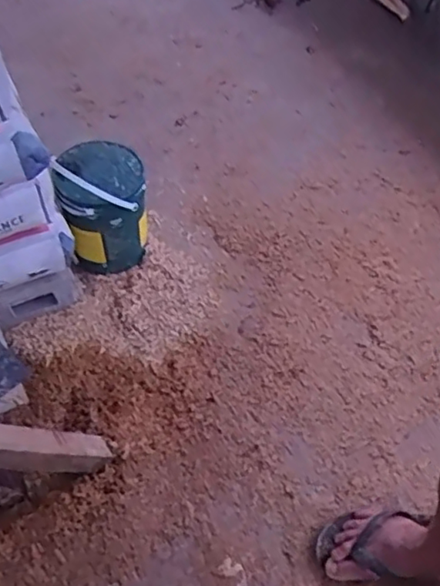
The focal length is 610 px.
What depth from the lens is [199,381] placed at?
1143mm

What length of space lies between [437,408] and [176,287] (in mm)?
564

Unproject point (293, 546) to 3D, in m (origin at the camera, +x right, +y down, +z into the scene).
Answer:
(0.120, 0.412, 0.976)

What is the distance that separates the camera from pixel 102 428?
3.413 ft

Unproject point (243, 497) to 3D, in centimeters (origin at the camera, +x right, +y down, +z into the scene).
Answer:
(3.9, 34.5, 101.5)

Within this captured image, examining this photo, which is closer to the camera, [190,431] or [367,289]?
[190,431]

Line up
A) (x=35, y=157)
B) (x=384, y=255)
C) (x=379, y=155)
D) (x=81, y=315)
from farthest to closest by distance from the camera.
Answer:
(x=379, y=155), (x=384, y=255), (x=81, y=315), (x=35, y=157)

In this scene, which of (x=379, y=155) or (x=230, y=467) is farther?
(x=379, y=155)

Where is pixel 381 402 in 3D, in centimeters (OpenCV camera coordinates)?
(30.5, 20.6, 114.1)

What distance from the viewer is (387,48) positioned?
1850 millimetres

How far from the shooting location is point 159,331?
47.29 inches

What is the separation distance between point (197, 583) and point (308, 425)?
337mm

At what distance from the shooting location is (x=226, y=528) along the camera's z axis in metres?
0.983

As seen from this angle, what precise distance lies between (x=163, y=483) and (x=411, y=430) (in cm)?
46.0

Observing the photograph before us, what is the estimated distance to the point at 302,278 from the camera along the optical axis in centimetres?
131.7

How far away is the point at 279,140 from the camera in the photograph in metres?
1.588

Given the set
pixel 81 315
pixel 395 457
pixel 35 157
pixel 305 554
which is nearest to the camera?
pixel 35 157

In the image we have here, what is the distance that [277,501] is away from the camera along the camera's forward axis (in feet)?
3.329

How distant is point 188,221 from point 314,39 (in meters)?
0.846

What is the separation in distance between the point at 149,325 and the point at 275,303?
265 millimetres

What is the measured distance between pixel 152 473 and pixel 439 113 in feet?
4.283

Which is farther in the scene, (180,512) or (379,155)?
(379,155)

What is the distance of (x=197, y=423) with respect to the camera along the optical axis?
1091mm
